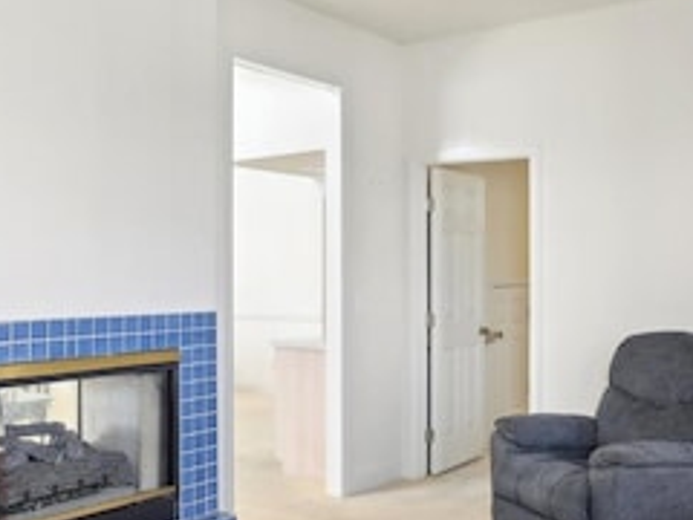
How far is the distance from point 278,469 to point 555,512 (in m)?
2.46

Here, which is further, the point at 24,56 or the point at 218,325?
the point at 218,325

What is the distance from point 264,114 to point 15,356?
2.92m

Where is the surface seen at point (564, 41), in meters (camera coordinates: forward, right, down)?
(4.89, 1.19, -1.18)

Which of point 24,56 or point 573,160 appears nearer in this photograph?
point 24,56

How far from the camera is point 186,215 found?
3664mm

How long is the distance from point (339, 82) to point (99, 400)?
2.42 meters

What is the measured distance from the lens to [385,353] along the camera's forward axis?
5249 mm

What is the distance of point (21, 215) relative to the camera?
9.99 ft

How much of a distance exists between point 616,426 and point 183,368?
6.55 ft

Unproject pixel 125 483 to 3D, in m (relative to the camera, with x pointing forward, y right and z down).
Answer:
(3.38, -0.86, 0.87)

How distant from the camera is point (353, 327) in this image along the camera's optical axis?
5.00 meters

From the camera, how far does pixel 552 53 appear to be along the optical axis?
4929 millimetres

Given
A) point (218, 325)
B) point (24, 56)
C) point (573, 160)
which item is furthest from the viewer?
point (573, 160)

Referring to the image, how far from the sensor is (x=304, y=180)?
341 inches

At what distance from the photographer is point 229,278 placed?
4252 millimetres

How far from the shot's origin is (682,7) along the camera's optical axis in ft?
14.8

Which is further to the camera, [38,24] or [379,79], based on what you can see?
[379,79]

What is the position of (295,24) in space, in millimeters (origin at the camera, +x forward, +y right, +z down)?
(4670, -269, -1227)

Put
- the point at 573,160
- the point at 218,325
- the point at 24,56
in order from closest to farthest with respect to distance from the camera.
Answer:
the point at 24,56 < the point at 218,325 < the point at 573,160

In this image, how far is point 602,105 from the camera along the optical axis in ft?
15.6

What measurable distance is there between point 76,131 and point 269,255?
18.4 feet

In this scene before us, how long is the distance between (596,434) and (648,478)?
67 cm
